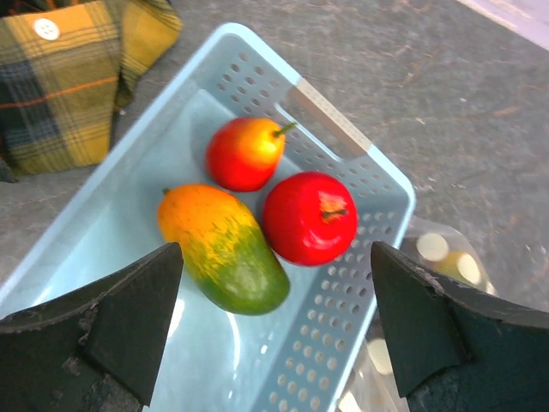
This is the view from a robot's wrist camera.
Input: Please say whether the orange-green fruit @ column 229, row 259 lies to the right of the robot's hand. (yes/no)
Output: no
